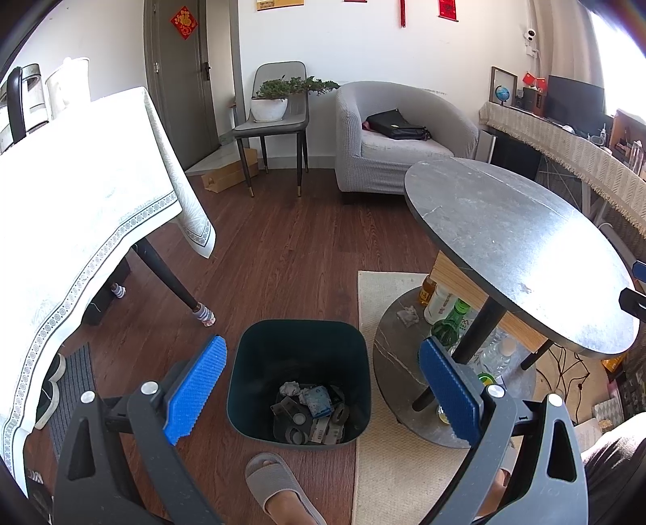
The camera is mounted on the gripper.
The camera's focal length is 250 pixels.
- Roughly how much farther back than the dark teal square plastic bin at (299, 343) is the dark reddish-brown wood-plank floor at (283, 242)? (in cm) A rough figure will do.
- Just about 59 cm.
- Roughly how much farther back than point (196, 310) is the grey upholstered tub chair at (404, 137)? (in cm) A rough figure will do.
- Just about 43 cm.
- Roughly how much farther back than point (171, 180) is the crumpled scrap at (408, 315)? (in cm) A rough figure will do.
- Just about 19 cm.
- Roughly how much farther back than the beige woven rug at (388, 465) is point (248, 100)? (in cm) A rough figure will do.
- Just about 97 cm.
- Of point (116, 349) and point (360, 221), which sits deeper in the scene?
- It would be point (360, 221).
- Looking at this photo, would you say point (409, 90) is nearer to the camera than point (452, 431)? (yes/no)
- no
